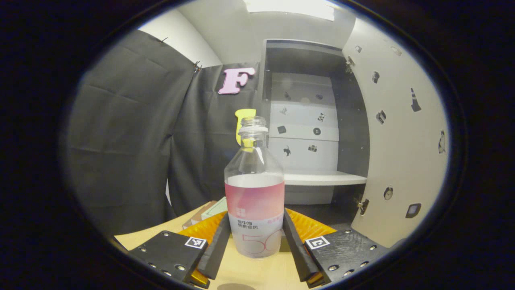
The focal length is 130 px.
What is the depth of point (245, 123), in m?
0.119
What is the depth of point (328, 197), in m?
0.562
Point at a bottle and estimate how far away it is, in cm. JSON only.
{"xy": [254, 175], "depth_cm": 10.1}
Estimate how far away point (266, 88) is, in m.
0.435
